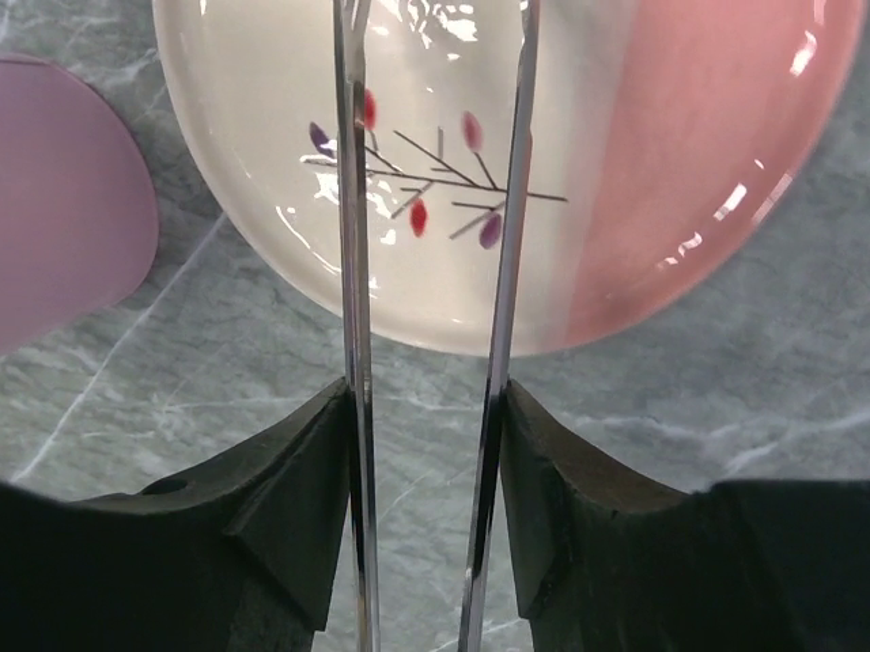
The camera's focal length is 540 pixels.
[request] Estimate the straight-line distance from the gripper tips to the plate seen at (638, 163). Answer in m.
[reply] 0.098 m
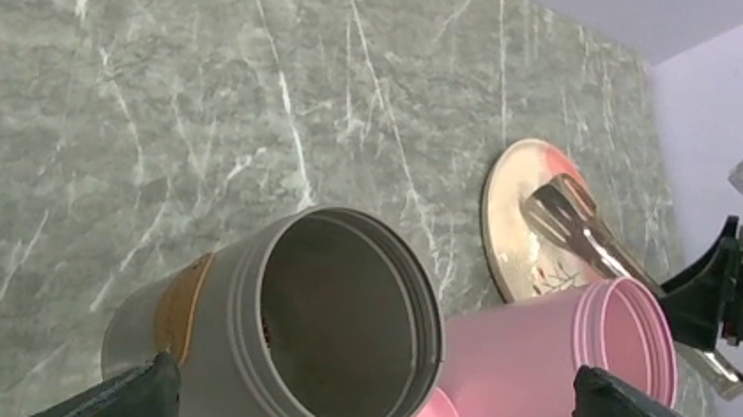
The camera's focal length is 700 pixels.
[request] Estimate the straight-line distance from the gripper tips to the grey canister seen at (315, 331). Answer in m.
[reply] 0.264 m
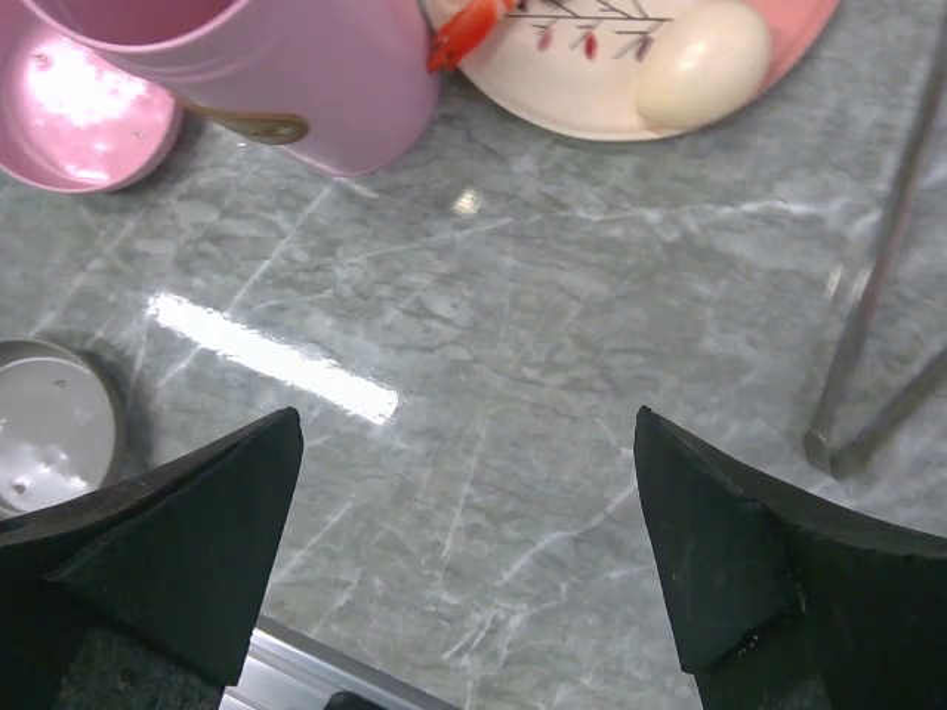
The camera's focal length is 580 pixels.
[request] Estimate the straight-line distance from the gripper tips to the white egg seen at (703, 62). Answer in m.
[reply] 0.203 m
